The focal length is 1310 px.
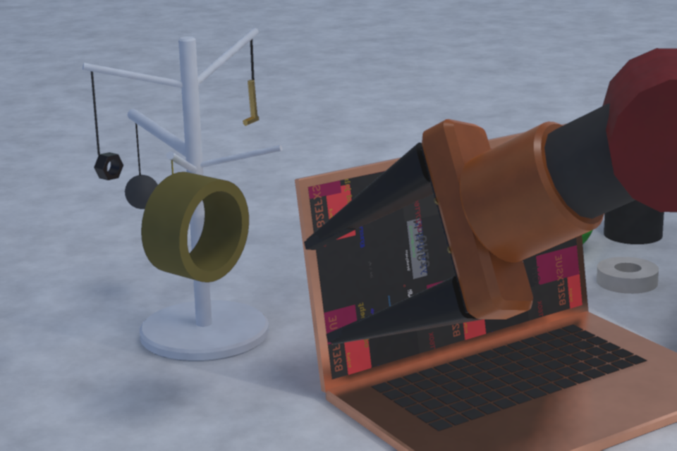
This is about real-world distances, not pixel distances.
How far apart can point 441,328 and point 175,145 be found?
0.34 metres

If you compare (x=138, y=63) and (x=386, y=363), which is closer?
(x=386, y=363)

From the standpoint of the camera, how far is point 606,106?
0.77 metres

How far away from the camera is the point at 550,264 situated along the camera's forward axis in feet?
4.67

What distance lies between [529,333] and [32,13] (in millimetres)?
2336

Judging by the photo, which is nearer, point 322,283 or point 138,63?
point 322,283

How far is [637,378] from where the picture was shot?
1297mm

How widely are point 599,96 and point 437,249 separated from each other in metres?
1.19

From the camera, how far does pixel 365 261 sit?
1299 millimetres

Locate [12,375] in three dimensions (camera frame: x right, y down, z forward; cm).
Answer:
(-33.8, 15.6, 136.3)

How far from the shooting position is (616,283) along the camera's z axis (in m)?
1.54

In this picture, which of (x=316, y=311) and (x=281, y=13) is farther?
(x=281, y=13)

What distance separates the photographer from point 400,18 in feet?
10.60

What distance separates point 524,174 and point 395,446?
1.559ft

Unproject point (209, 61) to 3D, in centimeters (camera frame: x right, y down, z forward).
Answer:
(-27.5, -35.0, 280.4)

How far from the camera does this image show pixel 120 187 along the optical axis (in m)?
1.97

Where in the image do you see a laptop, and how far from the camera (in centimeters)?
(476, 366), 133.1 centimeters

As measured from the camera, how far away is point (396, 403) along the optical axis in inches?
49.51
